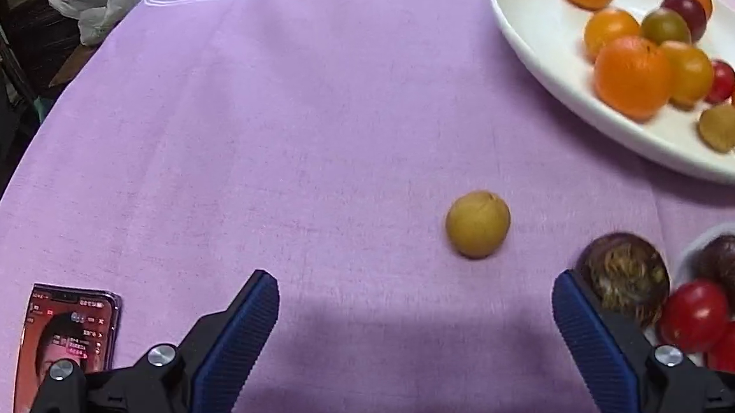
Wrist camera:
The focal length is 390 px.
> For a 1.7 inches opening, is the small yellow fruit at (478, 217) narrow enough?
Options: Yes | No
Yes
